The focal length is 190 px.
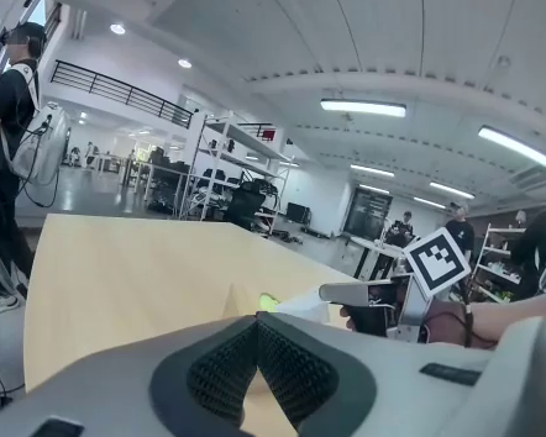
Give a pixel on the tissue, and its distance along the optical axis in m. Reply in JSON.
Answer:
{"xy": [303, 309], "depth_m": 0.247}

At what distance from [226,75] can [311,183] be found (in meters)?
3.799

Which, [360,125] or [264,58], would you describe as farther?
[360,125]

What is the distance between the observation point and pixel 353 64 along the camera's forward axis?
73.17 inches

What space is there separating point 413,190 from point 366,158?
1846 mm

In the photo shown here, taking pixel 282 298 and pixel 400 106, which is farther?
pixel 400 106

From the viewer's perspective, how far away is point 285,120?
4056 millimetres

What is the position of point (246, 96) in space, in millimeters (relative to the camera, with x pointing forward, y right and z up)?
(3024, -439, 2207)

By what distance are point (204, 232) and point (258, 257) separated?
0.997ft

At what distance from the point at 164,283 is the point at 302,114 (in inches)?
161.09

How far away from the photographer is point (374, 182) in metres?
5.401

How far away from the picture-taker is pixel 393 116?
8.687 ft

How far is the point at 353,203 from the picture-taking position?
5726 millimetres

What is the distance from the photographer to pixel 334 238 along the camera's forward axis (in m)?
5.647

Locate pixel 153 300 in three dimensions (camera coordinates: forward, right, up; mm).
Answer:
(313, -239, -167)

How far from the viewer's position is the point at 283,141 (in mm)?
4225

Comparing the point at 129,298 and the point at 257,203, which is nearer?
the point at 129,298

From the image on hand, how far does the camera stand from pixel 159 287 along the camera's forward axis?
36.3 cm
